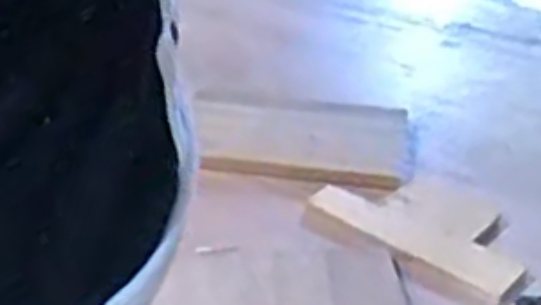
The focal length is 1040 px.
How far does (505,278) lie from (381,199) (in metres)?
0.147

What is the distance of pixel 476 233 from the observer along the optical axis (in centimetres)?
90.2

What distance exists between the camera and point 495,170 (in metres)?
1.032

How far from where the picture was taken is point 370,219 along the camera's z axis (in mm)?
920

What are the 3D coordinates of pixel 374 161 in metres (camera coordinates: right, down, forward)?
(0.101, 0.009, 1.016)

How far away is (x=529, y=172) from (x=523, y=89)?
16.1cm

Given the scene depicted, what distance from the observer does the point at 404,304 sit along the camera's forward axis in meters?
0.839

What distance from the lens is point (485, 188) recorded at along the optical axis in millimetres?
988

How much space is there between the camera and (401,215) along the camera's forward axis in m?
0.934

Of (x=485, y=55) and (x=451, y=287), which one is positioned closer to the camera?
(x=451, y=287)

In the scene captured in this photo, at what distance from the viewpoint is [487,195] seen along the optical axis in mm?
980

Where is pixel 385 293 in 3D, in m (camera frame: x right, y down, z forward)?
(0.093, 0.114, 0.846)

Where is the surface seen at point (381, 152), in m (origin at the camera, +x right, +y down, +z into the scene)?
(0.110, 0.000, 1.029)

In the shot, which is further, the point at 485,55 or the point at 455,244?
the point at 485,55

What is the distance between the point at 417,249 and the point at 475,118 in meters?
0.273

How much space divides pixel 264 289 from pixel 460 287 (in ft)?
0.540

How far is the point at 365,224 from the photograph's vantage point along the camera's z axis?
3.005 feet

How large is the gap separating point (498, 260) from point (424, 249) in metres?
0.064

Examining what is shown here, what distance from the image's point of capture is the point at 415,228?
0.912 m

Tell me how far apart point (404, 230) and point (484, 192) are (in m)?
0.114
